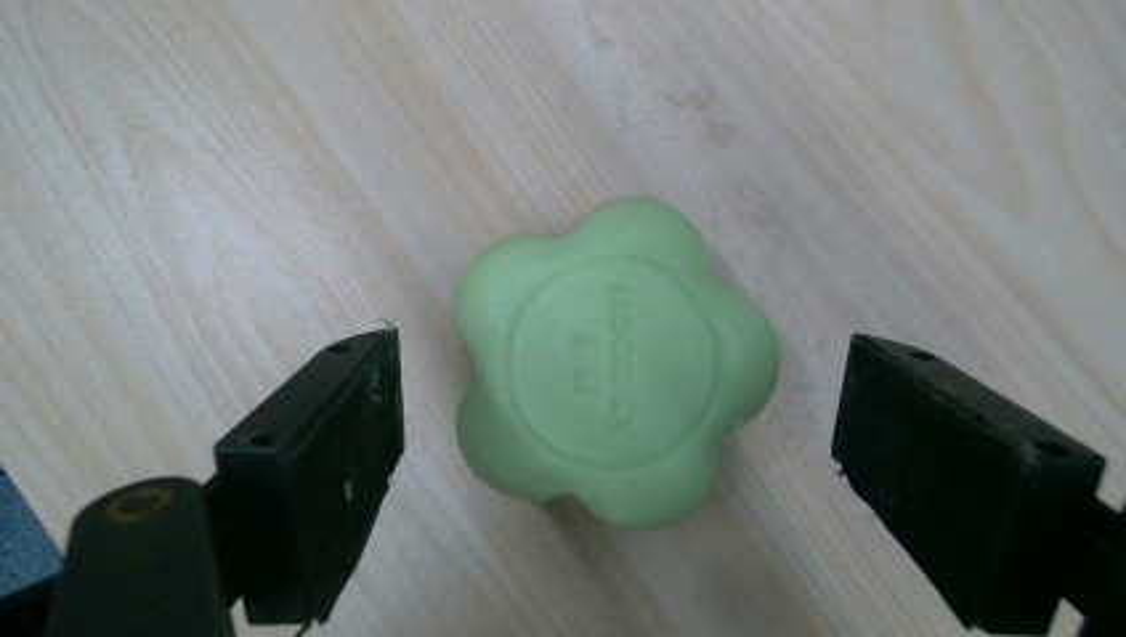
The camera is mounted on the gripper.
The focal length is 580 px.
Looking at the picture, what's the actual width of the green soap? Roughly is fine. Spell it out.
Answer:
Fifty-seven millimetres
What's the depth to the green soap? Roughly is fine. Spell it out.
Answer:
One hundred three millimetres
